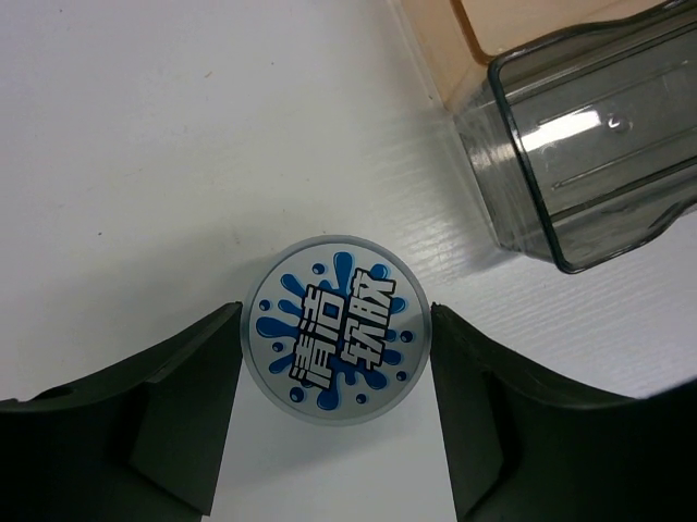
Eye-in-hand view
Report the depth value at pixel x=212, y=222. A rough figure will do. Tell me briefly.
About 8 in from the camera.
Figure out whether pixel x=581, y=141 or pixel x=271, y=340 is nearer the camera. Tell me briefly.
Pixel x=271, y=340, I think.
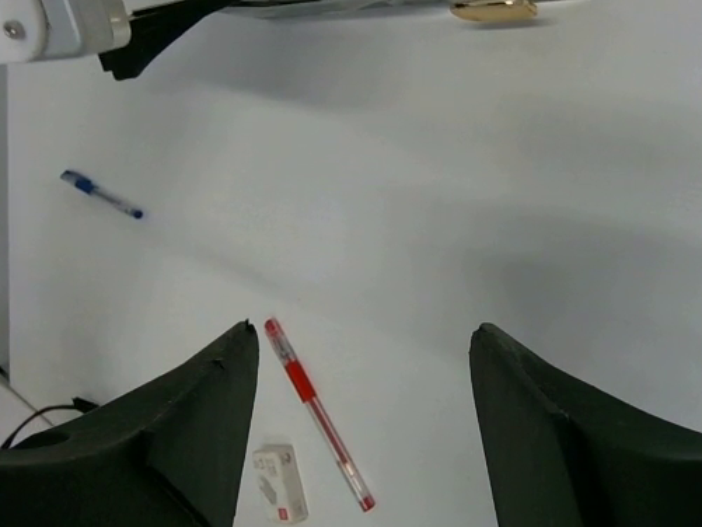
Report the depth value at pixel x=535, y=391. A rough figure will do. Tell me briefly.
About 4 in from the camera.
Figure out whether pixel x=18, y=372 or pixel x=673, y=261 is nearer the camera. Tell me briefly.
Pixel x=673, y=261, I think.
